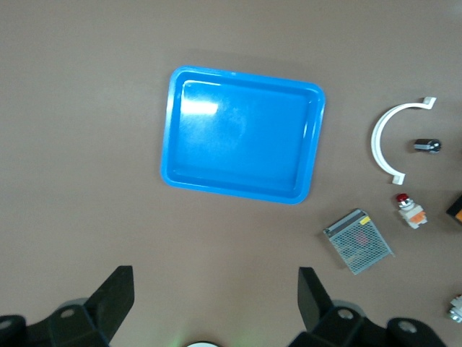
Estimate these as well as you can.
Q: Not the length, the width: how wide is the tray in cm? Leave out the unit.
A: 33.4
Q: How far back from the lens is the tray in cm? Leave out the unit.
A: 63.7
